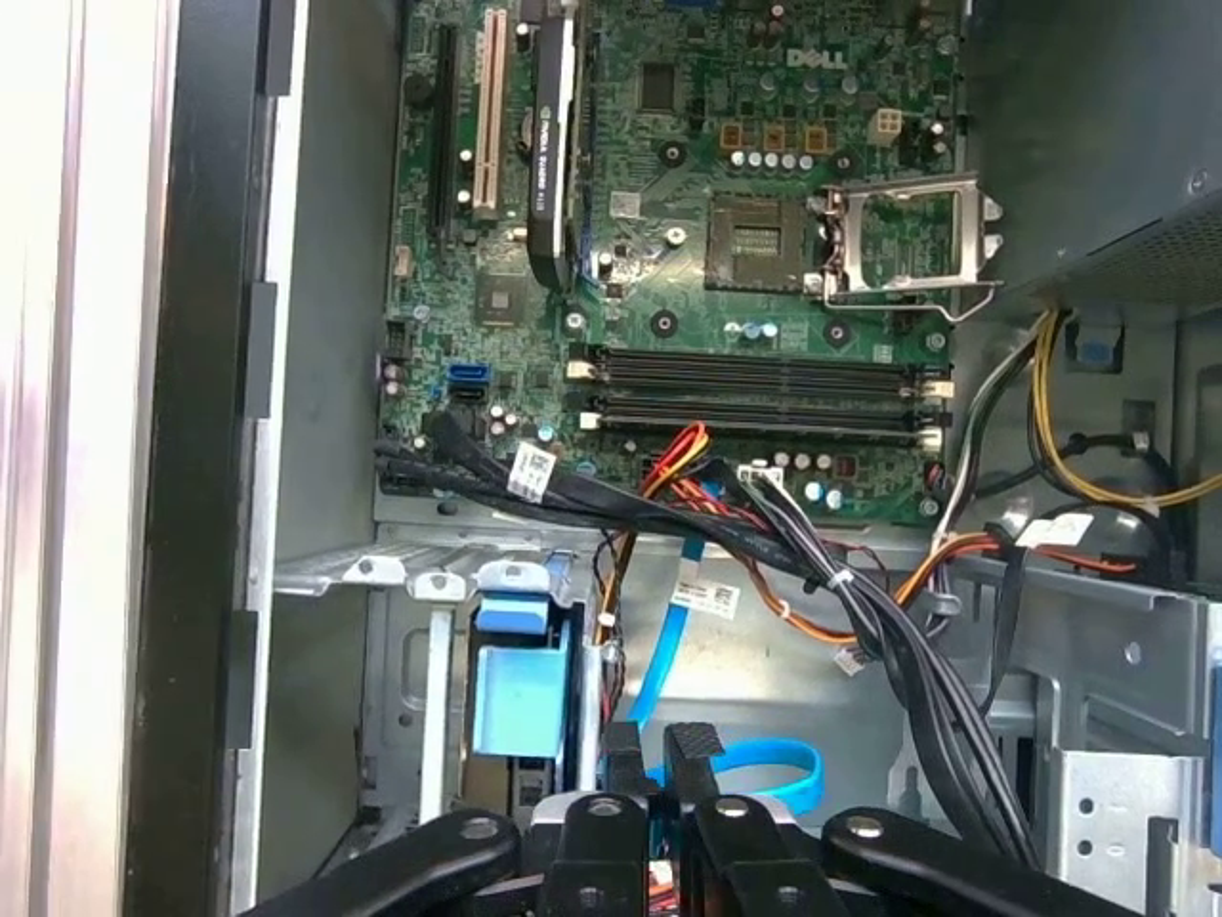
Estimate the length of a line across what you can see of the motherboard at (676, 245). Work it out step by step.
Physical size ~ 24.2 cm
Edges: (393, 226), (961, 266)
Size in the image = sqrt((961 - 393)**2 + (266 - 226)**2) = 569 px
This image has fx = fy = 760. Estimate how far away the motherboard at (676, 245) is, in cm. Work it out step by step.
Depth = focal length * physical size / size in the image = 760 * 24.2 / 569 = 32.3 cm
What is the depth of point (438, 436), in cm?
27.7
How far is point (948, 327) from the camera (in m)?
0.328
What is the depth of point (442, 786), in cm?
18.8
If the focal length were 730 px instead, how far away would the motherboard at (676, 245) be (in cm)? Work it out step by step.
Depth = focal length * physical size / size in the image = 730 * 24.2 / 569 = 31.0 cm
